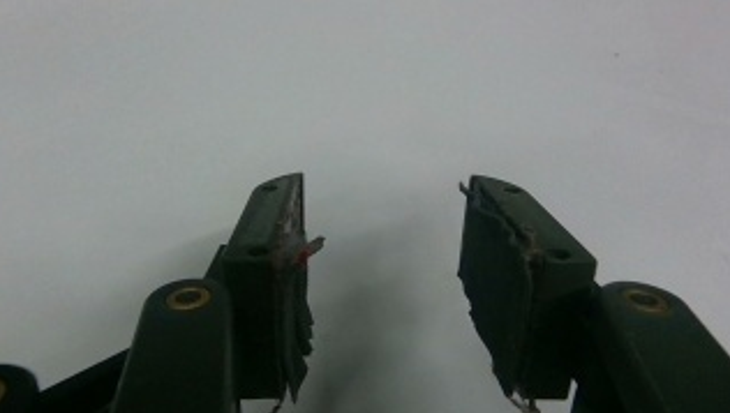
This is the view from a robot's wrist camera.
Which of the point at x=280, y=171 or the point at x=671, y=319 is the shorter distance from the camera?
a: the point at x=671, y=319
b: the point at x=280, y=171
a
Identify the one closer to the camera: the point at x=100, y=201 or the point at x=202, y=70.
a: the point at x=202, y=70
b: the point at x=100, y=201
b
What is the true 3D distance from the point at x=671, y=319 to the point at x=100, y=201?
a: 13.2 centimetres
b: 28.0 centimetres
a
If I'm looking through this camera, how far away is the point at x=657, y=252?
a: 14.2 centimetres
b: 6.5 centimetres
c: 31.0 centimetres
a
